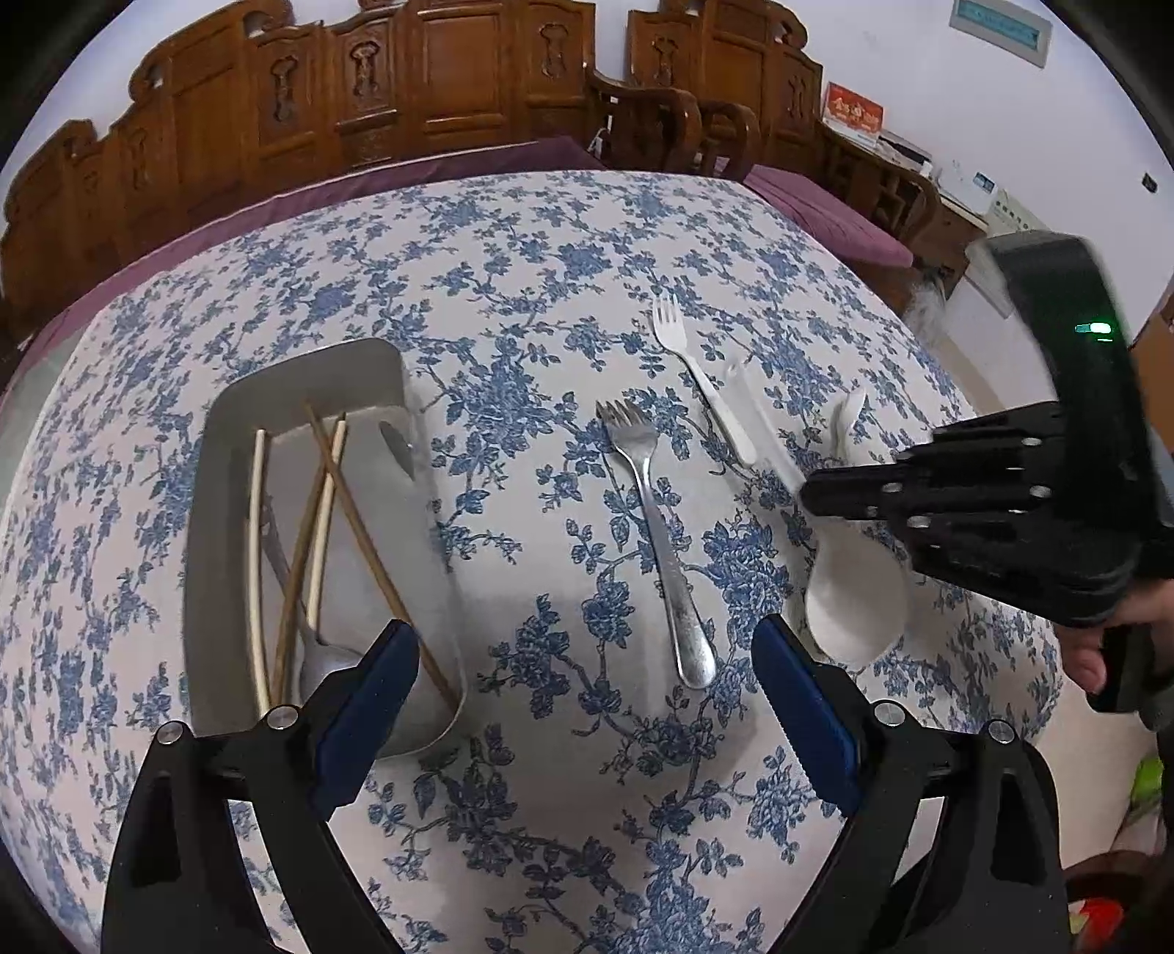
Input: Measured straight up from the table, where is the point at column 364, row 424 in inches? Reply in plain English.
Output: Its height is 0.0 in.
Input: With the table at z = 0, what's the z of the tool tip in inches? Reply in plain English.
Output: The tips are 3.0 in up.
